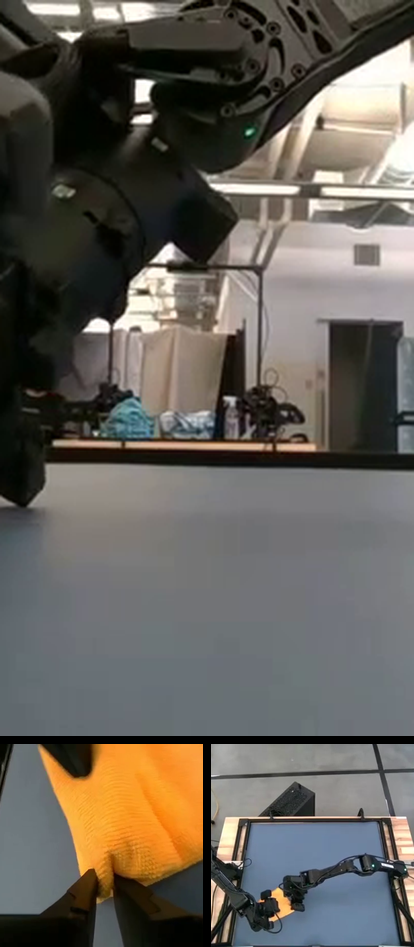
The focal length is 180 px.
Measured from the fingertips in the gripper frame, the towel at [159, 806] lies 34 millimetres right, 40 millimetres up and 13 millimetres forward.
